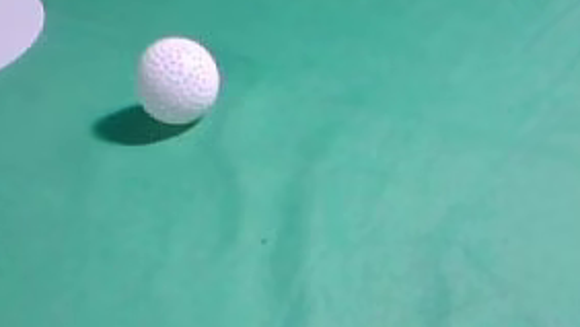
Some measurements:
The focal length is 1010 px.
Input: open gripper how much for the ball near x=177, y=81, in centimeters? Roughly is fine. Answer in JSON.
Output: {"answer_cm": 4}
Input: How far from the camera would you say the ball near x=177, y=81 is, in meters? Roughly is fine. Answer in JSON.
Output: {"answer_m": 0.47}
